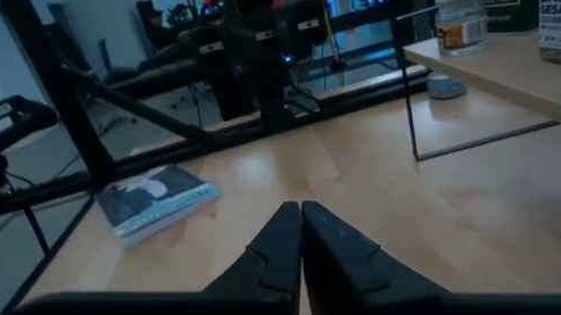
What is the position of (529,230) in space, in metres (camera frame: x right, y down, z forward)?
(0.218, 0.064, 0.331)

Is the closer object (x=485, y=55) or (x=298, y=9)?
(x=485, y=55)

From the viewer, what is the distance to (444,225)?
0.36 metres

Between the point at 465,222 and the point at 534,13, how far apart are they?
0.20 metres

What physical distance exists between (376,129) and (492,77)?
0.34 m

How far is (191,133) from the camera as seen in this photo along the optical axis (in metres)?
0.71

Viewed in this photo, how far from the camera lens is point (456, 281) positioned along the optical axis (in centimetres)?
30.3

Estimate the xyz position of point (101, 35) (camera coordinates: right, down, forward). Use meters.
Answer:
(-1.980, -1.348, 3.961)

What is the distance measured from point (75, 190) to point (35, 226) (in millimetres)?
103

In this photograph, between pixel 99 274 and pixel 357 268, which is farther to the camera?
pixel 99 274

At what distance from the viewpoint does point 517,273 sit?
29.5cm

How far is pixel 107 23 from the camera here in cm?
394.6

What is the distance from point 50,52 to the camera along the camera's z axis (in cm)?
61.1

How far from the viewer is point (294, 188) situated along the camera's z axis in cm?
51.0

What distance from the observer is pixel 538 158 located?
42.1 cm

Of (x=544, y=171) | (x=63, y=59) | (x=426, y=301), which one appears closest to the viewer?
(x=426, y=301)

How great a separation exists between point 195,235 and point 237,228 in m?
0.06

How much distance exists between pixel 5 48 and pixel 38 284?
16.664ft

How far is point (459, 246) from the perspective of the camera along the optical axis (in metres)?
0.34

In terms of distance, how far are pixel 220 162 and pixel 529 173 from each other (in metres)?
0.46

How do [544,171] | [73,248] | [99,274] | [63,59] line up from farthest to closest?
[63,59], [73,248], [99,274], [544,171]

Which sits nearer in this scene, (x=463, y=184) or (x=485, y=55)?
(x=485, y=55)

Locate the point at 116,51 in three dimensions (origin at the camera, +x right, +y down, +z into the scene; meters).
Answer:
(-1.821, -1.175, 3.987)
